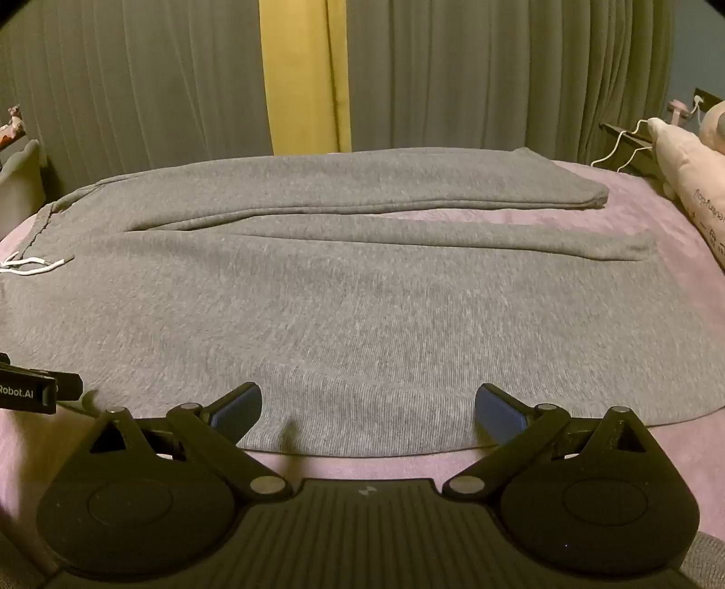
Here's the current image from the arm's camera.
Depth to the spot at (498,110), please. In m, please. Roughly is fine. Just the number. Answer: 1.05
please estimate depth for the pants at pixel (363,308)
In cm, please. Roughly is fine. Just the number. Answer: 24
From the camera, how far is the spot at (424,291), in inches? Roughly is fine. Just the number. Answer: 10
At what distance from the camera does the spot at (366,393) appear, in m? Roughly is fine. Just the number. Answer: 0.18
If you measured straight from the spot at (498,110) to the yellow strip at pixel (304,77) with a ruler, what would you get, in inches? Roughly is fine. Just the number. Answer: 28
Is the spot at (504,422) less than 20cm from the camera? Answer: Yep.
